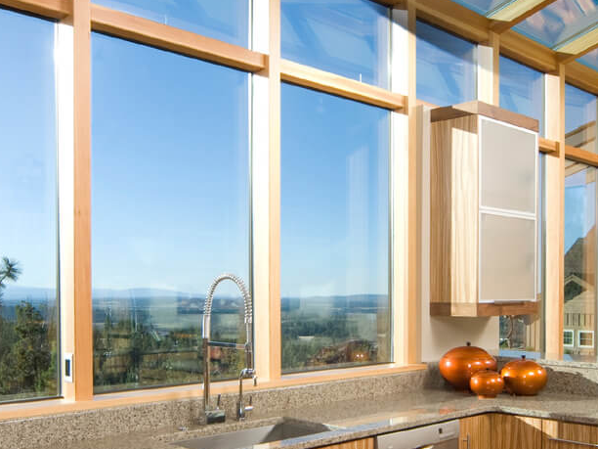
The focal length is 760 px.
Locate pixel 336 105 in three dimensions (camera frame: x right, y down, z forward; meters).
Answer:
(0.20, -0.60, 3.94)

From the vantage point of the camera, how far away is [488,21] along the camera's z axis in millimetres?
4615

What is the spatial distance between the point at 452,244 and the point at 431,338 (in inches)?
21.8

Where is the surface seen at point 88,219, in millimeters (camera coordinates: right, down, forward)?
(-766, -11, 2831)

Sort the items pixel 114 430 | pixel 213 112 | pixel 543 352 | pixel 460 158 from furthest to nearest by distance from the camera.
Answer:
pixel 543 352 > pixel 460 158 > pixel 213 112 > pixel 114 430

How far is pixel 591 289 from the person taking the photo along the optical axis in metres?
5.63

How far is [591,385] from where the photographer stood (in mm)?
3751

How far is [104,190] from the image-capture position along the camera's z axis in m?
3.00

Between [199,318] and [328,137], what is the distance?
47.2 inches

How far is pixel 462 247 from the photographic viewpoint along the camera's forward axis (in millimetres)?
3962

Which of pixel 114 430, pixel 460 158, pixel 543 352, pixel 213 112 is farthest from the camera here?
pixel 543 352

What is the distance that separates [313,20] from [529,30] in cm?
175

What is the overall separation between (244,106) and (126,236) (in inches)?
34.0

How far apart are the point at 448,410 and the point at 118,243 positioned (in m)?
1.59

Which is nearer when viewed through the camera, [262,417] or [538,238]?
[262,417]

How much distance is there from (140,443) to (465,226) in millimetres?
2108

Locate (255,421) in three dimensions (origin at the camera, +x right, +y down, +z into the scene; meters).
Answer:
(-0.17, 0.79, 2.98)

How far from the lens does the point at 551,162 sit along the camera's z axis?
5179 mm

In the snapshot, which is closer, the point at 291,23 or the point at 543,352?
the point at 291,23

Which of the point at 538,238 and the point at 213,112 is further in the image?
the point at 538,238

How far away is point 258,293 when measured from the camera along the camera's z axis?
11.3 feet

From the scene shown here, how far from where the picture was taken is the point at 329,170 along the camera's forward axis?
12.7 ft

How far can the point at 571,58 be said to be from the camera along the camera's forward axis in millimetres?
5229
